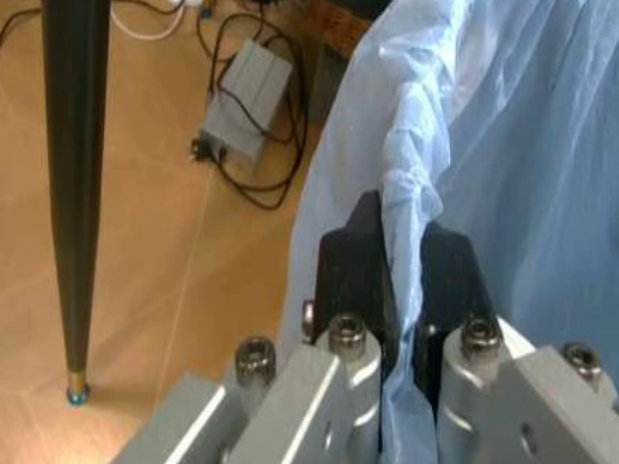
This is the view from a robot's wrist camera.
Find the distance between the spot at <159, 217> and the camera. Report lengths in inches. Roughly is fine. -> 38 inches
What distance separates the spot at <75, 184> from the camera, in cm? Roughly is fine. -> 46 centimeters
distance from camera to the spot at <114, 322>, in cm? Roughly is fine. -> 86 centimeters
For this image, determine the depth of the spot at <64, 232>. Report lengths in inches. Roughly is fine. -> 20 inches
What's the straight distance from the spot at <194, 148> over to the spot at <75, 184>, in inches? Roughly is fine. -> 23 inches
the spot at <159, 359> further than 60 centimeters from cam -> yes
